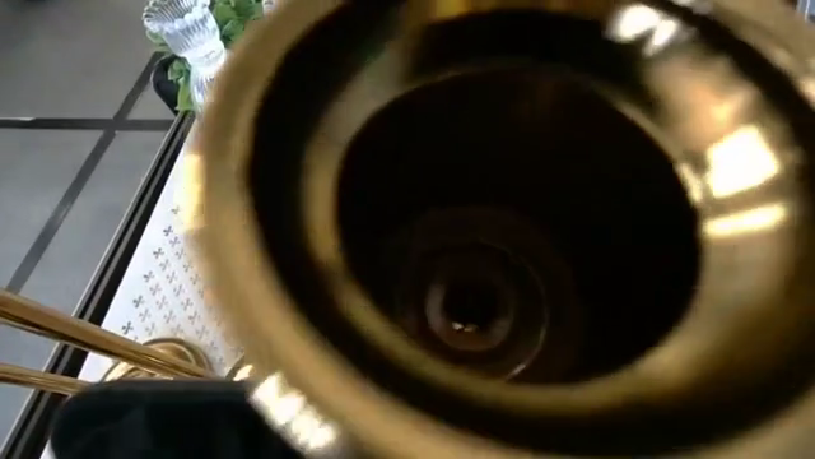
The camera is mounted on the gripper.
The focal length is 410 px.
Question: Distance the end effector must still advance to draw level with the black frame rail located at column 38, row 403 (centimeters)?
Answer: 18.7 centimeters

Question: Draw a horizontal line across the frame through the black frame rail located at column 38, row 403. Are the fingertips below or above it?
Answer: above

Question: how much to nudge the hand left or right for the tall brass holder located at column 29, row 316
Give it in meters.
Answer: left by 0.100 meters

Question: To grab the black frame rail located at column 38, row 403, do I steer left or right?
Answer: left

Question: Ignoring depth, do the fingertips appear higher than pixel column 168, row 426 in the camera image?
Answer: yes

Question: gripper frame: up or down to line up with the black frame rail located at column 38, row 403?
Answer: down

